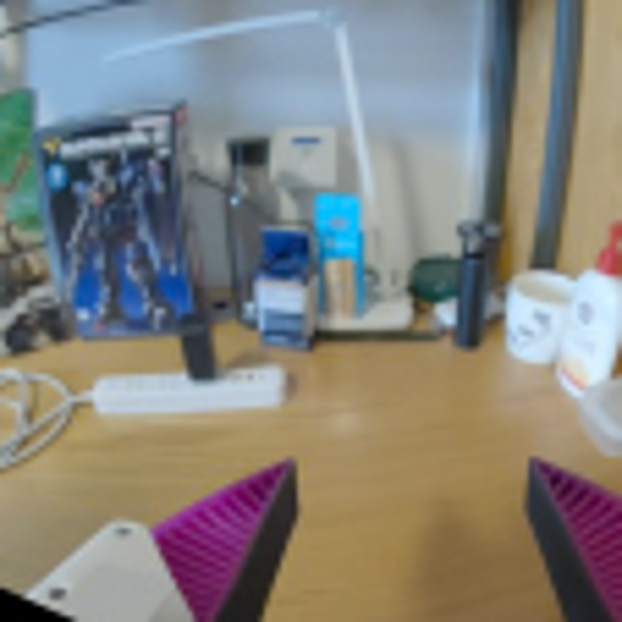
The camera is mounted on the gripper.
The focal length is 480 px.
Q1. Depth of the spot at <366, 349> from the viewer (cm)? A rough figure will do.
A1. 61 centimetres

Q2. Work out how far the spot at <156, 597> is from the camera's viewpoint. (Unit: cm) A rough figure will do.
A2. 8 centimetres

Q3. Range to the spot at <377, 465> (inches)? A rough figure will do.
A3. 17 inches

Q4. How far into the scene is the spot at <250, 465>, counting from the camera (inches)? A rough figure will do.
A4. 18 inches

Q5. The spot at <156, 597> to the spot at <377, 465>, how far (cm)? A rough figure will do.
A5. 38 centimetres

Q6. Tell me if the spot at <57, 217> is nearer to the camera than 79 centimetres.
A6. Yes

